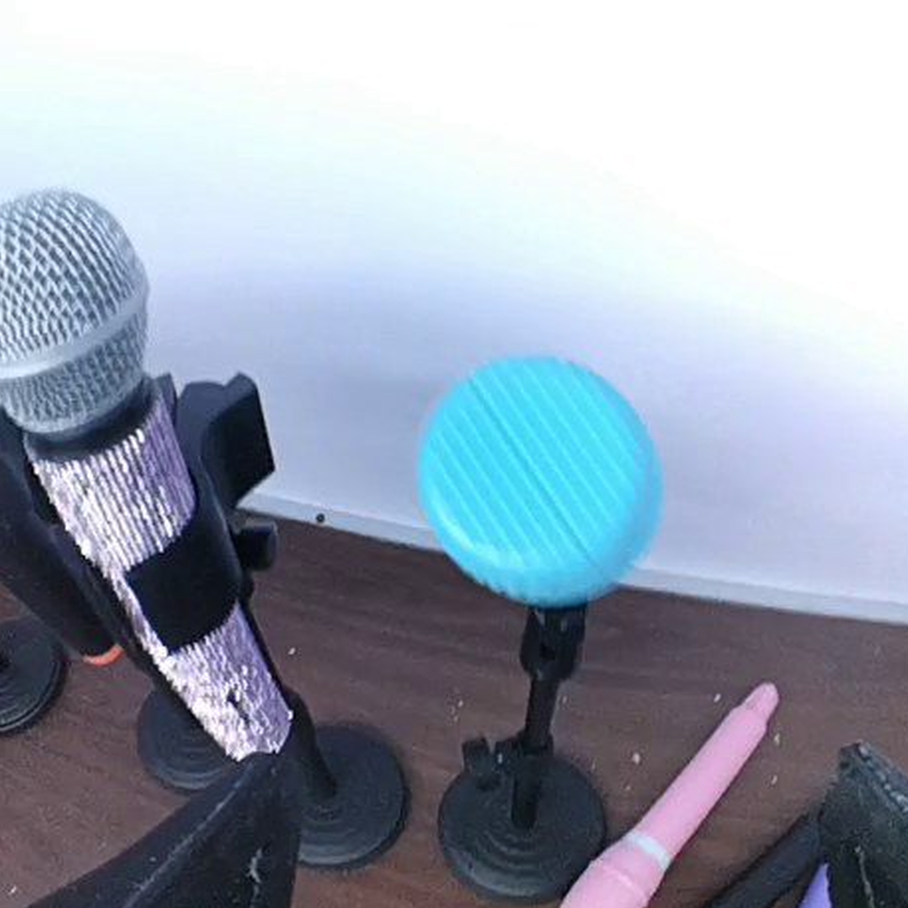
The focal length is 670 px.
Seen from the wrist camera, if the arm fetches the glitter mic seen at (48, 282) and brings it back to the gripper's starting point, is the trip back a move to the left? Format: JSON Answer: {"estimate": "no"}
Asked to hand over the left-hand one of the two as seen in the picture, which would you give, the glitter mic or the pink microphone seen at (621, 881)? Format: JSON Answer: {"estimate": "the glitter mic"}
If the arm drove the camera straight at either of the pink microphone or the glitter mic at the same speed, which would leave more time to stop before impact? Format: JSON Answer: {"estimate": "the pink microphone"}
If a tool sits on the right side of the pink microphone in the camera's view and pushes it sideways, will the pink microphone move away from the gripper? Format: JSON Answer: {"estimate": "no"}
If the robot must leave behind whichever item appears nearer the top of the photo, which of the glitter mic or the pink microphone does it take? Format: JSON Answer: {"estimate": "the pink microphone"}
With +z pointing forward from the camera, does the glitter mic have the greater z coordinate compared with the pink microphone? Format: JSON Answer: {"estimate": "no"}
